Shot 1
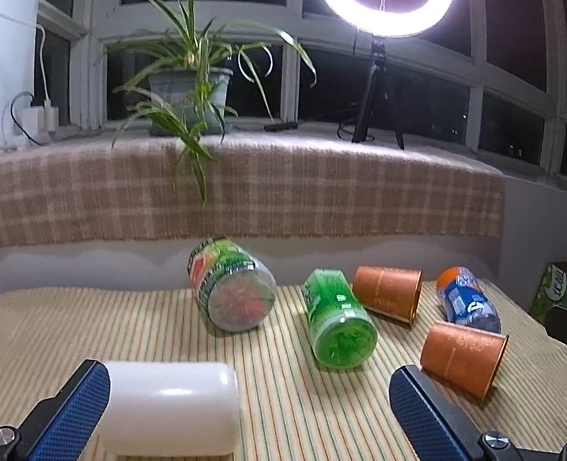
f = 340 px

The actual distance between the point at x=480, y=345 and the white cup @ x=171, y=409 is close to 27.9 cm.
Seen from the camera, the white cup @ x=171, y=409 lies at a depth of 18.4 cm.
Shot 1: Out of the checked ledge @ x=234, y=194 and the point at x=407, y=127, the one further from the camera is the point at x=407, y=127.
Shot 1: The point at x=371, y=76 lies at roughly 55.3 cm from the camera.
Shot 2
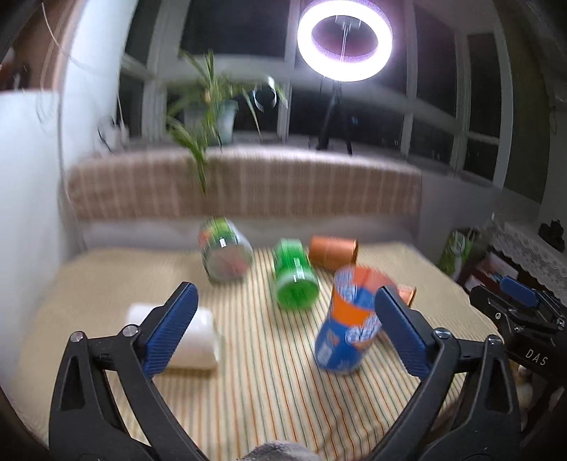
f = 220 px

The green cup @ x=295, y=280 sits 28.8 cm from the camera.
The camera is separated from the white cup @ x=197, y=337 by 18.1 cm.
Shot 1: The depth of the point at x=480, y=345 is 27.5 cm.
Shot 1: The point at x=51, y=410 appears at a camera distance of 6.4 cm.
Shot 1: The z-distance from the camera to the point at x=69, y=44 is 84.5 cm.
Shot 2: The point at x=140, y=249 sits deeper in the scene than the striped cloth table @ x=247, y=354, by 17.0 cm.
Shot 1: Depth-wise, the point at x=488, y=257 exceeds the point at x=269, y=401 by 34.9 cm.
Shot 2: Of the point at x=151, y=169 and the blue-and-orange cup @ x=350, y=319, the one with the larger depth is the point at x=151, y=169.
